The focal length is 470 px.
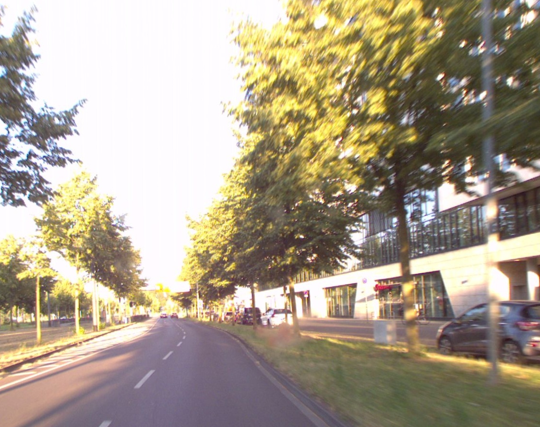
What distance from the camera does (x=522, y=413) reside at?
4968 millimetres

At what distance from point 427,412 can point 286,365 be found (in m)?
5.01

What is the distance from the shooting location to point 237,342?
71.1ft

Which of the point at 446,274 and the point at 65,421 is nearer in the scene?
the point at 65,421

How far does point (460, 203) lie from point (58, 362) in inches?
973

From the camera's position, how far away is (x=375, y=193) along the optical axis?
48.7 feet

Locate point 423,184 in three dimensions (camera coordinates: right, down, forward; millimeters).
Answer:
(3523, -553, 12817)

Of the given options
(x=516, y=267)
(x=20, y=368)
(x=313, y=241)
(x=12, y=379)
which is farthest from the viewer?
(x=516, y=267)

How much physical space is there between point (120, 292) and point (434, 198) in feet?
155

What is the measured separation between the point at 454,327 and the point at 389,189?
14.2ft

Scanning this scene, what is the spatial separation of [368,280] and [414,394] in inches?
1588

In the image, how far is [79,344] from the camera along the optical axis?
20.5m

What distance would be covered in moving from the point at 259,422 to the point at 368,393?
5.42 ft

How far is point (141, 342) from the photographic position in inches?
828

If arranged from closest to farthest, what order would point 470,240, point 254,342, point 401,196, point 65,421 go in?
point 65,421 → point 401,196 → point 254,342 → point 470,240

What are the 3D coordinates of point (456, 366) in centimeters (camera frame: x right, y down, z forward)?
(347, 295, 957)

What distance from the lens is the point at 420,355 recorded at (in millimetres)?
11796

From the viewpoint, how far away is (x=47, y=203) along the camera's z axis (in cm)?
1227

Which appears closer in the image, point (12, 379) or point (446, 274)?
point (12, 379)

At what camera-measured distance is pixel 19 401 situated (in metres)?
6.72

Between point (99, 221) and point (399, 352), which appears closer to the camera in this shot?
point (399, 352)

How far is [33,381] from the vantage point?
8870 mm

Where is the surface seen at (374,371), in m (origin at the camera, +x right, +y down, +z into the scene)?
(1.93, 2.98, 9.12)
